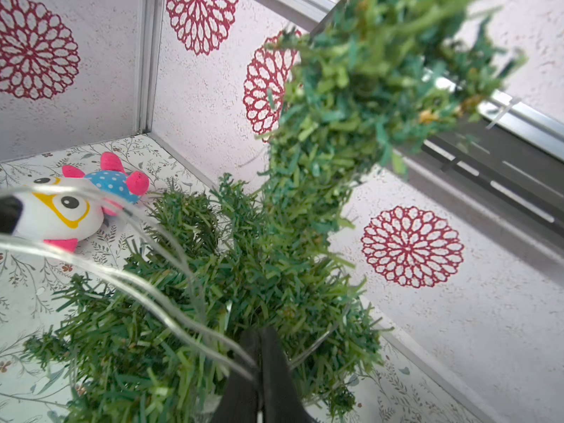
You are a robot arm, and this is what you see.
**Question:** Is pixel (403,305) or pixel (48,294) the nearer one? Tell me briefly.
**Answer:** Pixel (48,294), it seems.

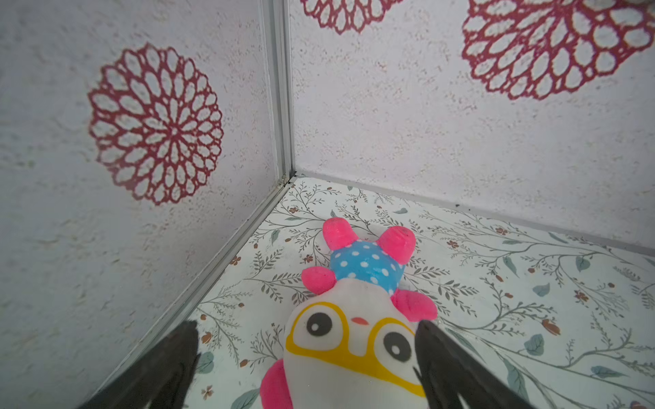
**Question:** Is pixel (108,27) or pixel (219,205) the nearer one? Tell me briefly.
**Answer:** Pixel (108,27), it seems.

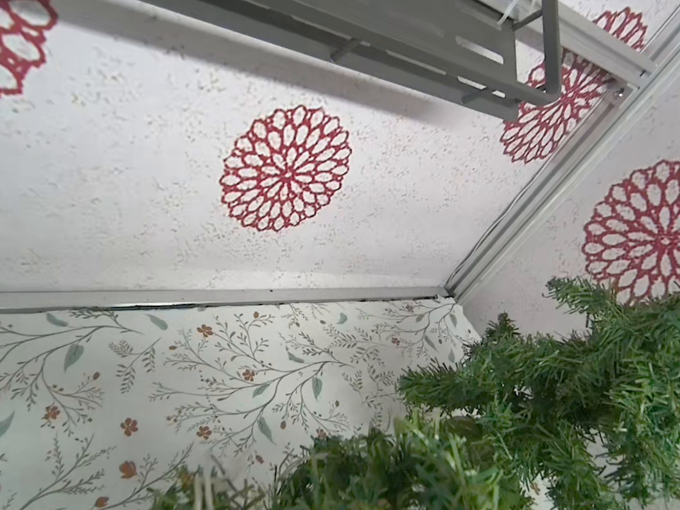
**Question:** Is pixel (298,137) or pixel (454,239) the nearer one? Tell me briefly.
**Answer:** Pixel (298,137), it seems.

